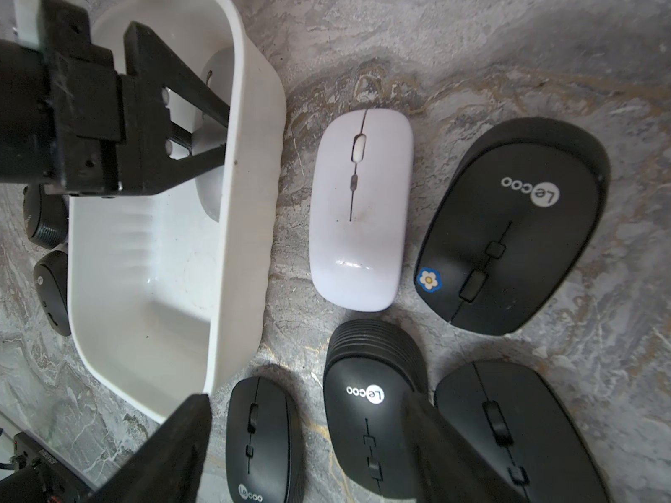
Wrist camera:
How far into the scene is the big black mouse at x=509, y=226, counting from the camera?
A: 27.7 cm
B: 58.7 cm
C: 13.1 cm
C
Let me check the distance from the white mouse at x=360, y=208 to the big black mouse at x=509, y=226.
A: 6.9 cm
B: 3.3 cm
A
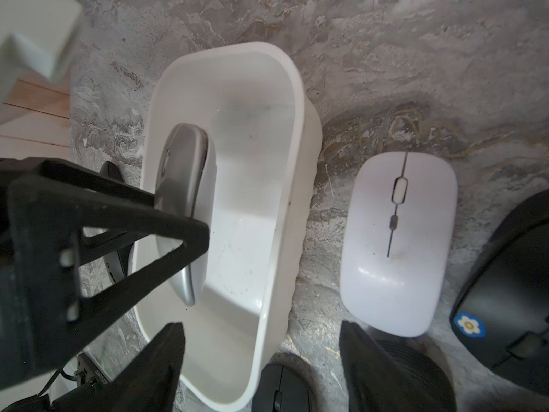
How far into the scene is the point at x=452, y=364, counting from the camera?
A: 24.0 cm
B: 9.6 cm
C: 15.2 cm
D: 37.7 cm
C
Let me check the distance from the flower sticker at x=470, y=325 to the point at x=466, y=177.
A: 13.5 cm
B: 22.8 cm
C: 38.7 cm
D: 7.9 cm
D
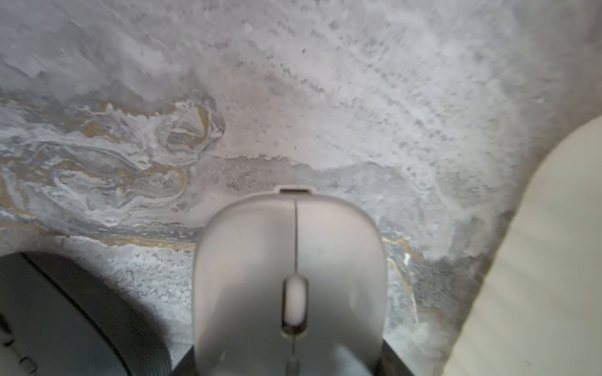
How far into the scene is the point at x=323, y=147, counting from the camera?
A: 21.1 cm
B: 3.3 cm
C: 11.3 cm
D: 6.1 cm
C
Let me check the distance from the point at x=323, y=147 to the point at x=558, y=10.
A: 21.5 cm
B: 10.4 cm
B
